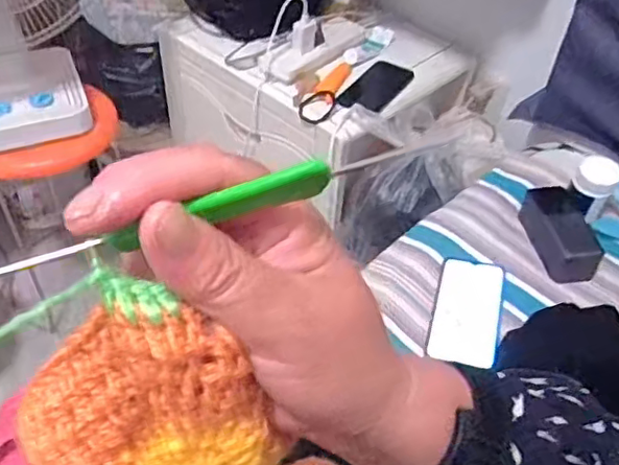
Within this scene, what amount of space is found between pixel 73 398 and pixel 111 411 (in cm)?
1.2

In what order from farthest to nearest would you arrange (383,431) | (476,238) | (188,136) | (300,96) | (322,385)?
1. (188,136)
2. (300,96)
3. (476,238)
4. (383,431)
5. (322,385)

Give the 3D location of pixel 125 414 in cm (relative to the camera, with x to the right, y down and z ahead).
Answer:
(-6.0, 5.9, 19.6)

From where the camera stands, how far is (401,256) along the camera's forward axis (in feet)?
2.705

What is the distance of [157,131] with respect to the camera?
60.76 inches

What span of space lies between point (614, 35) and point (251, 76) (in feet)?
1.999

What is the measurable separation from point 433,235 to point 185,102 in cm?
75.4

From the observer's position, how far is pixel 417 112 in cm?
114.7

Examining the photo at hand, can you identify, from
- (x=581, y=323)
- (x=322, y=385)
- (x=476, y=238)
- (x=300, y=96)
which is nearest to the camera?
(x=322, y=385)

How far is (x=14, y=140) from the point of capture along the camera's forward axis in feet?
3.606

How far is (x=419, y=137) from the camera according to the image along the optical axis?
1.160 meters

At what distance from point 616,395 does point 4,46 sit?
117.0 centimetres

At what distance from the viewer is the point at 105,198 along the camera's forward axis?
0.154m

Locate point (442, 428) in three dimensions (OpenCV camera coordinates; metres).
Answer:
(0.051, 0.076, 0.236)

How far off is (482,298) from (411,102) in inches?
20.21

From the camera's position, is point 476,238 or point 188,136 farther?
point 188,136

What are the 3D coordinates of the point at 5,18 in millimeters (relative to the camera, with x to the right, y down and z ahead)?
(-562, -391, 1169)

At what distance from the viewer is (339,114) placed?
1.105m

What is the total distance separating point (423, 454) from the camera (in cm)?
22.9

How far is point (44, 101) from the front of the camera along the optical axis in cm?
113.0

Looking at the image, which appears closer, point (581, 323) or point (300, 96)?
point (581, 323)

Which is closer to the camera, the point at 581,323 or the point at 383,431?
the point at 383,431

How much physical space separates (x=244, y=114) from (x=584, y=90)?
598 mm
